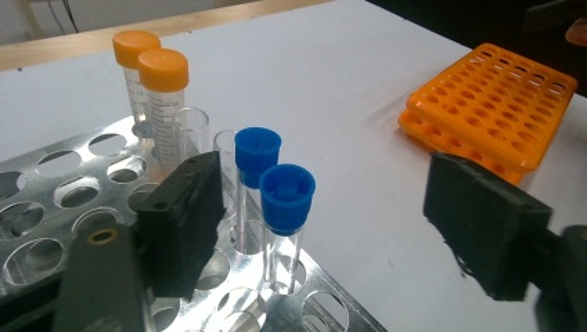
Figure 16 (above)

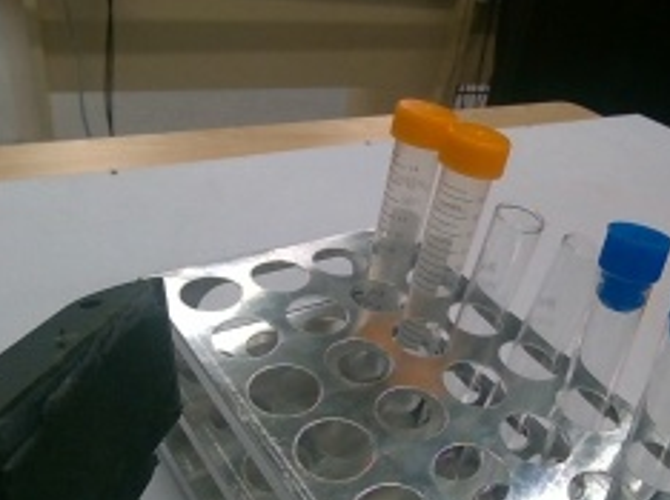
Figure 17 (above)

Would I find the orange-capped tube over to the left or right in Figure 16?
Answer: Left
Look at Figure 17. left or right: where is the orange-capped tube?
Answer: Right
